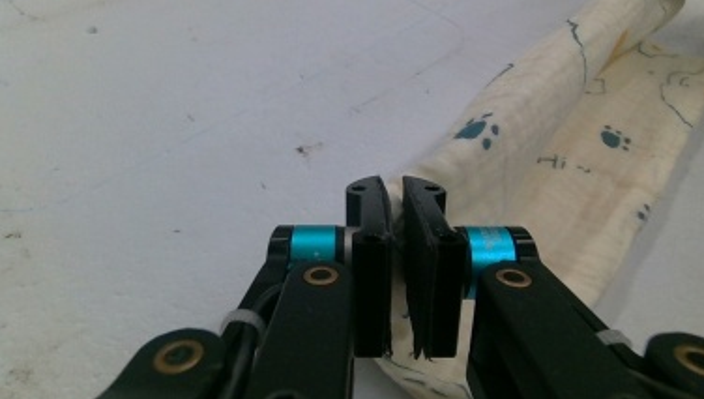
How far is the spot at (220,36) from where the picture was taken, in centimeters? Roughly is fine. Its depth is about 25 cm.
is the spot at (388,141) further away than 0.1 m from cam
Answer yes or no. Yes.
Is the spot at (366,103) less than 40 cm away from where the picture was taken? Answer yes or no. Yes.
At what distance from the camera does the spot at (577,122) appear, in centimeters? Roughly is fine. It's 22 cm away.
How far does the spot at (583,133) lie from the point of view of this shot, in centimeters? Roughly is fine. Depth: 21 cm.
